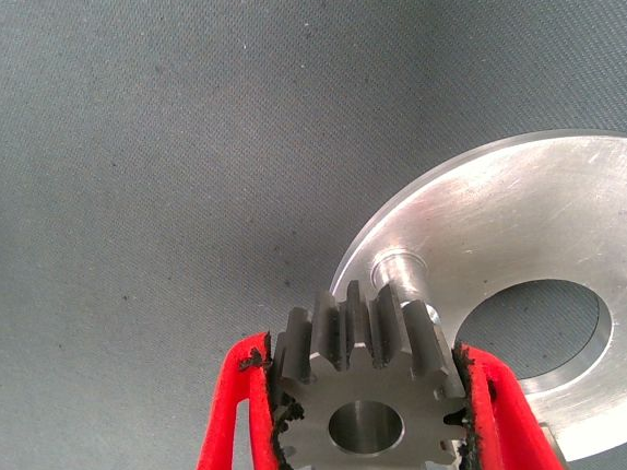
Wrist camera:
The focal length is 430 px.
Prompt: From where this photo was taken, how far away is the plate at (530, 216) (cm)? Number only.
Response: 11.6

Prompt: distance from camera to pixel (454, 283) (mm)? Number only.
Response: 128

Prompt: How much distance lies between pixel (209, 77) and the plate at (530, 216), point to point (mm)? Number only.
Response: 95

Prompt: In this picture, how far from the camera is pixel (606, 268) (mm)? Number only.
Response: 125

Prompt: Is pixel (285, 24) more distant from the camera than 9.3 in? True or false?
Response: False.

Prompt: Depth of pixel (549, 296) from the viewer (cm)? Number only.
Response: 14.2

